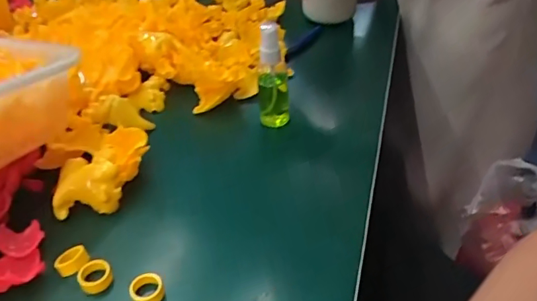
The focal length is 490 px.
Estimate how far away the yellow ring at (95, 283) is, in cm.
40.3
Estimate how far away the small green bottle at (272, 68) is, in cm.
54.0
